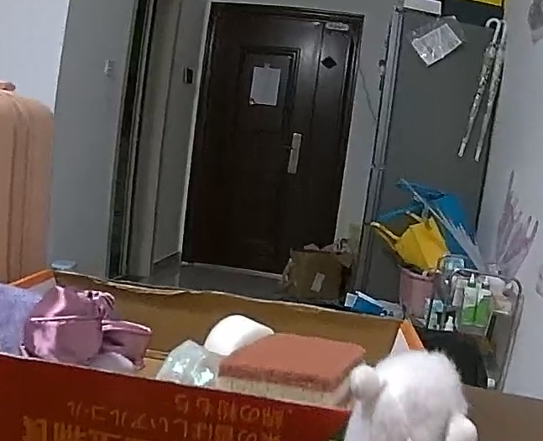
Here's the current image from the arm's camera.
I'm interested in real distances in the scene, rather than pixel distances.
What's the straight distance from point 185,93 over to point 322,366?
~4.49 metres
In terms of distance to the camera, which is greater: point 10,141 or point 267,29?
point 267,29
Judging from the image, how far is point 267,29 from point 215,49?
~0.44 metres
